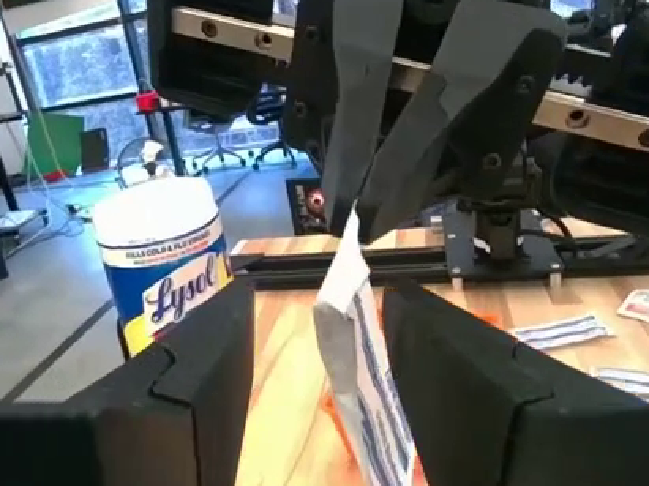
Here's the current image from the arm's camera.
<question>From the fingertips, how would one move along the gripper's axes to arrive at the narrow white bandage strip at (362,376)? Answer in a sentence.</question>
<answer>In gripper coordinates, the offset from the fingertips to the narrow white bandage strip at (362,376) is 0.9 cm to the right, 1.4 cm down and 0.6 cm back.</answer>
